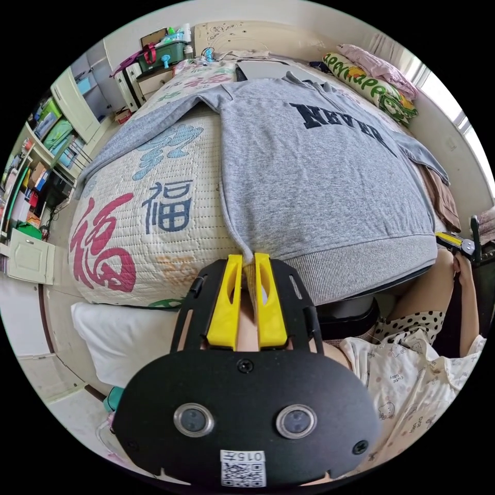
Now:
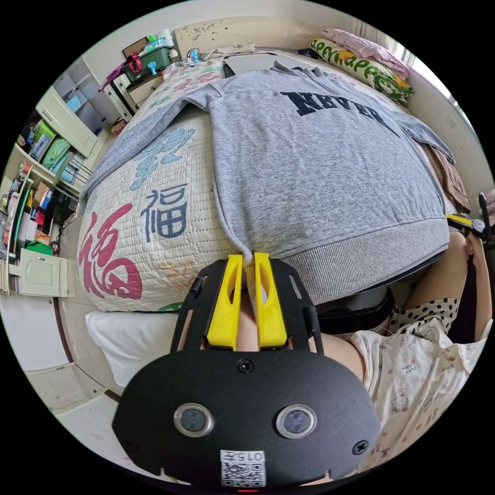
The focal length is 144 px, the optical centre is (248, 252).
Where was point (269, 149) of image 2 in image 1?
[275, 157]
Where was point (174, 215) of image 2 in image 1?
[176, 210]
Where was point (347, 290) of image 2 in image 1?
[340, 294]
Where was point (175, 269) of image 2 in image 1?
[172, 264]
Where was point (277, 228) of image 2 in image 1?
[278, 231]
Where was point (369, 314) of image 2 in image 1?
[356, 322]
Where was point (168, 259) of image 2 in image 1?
[166, 252]
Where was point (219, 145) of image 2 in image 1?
[228, 147]
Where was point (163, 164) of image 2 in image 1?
[169, 158]
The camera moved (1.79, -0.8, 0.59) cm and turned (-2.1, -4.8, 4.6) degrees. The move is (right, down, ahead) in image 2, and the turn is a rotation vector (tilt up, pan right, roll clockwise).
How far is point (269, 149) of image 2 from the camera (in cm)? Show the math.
Same point in image 1: (275, 157)
Lens distortion: too large to triangulate
Depth by eye ≈ 21.1 cm
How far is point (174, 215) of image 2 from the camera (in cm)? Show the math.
Same point in image 1: (176, 210)
Lens distortion: too large to triangulate
Depth by eye ≈ 21.2 cm
